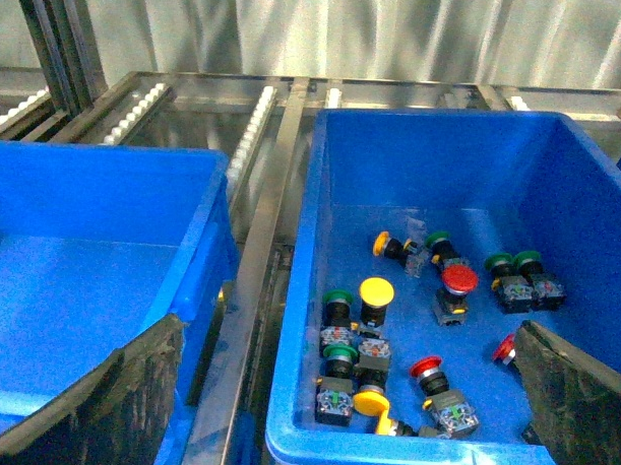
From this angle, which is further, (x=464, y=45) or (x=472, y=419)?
(x=464, y=45)

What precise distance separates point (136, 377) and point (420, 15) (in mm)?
1060

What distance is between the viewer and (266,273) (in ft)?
1.60

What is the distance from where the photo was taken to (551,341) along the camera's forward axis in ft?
0.28

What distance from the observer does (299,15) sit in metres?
0.95

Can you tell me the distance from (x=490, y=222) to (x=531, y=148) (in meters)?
0.13

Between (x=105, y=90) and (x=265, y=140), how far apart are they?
48.2 centimetres

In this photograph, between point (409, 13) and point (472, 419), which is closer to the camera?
point (472, 419)

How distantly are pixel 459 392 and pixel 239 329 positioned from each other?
235 millimetres

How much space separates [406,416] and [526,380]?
1.143 ft

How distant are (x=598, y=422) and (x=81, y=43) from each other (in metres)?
1.10

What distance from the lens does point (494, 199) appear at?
0.66m

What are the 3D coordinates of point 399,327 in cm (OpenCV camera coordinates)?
(11.4, 12.0, 49.8)

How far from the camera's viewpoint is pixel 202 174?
0.50 meters

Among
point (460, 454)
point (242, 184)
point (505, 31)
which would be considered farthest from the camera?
point (505, 31)

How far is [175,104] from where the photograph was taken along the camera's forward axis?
0.97m

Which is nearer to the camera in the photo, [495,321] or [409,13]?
[495,321]

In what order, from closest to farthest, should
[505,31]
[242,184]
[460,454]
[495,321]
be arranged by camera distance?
[460,454] < [495,321] < [242,184] < [505,31]

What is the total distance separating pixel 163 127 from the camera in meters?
1.01

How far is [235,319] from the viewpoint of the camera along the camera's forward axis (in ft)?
1.39

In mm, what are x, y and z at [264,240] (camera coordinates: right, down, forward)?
(-59, 10, 526)

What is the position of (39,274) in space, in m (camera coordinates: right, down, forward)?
(-0.382, 0.059, 0.553)

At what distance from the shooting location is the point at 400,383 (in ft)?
1.42
